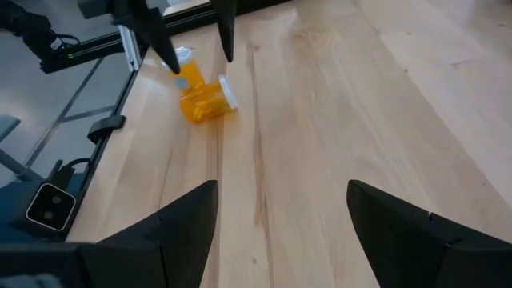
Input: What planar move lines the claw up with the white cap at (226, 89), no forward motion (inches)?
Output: left 2.0 and up 0.2
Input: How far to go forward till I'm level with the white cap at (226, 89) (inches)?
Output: 9.6
